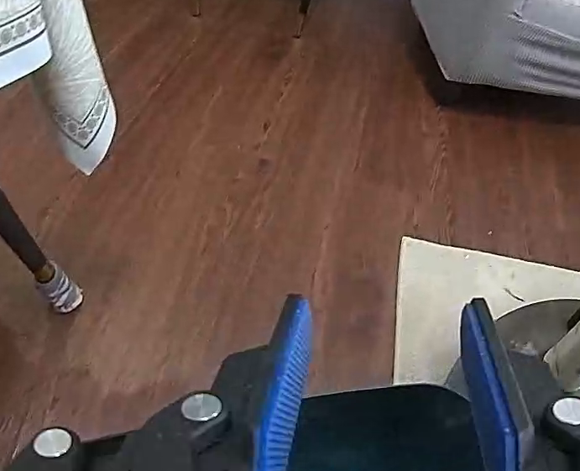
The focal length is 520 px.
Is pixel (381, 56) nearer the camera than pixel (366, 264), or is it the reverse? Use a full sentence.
From the camera's viewpoint, the closer of pixel (381, 56) and pixel (366, 264) is pixel (366, 264).
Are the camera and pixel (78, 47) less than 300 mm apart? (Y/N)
N
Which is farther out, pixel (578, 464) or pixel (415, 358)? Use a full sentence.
Of pixel (578, 464) and pixel (415, 358), the camera is farther from pixel (415, 358).
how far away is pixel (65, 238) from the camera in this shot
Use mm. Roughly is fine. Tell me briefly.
The camera is separated from pixel (65, 238) by 810 mm.
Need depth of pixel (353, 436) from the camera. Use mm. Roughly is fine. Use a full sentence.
From where the picture was taken, pixel (353, 436) is about 490 mm away.
